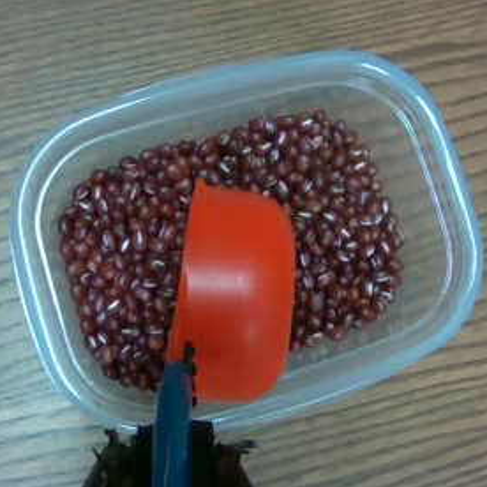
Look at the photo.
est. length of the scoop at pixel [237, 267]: 6 centimetres
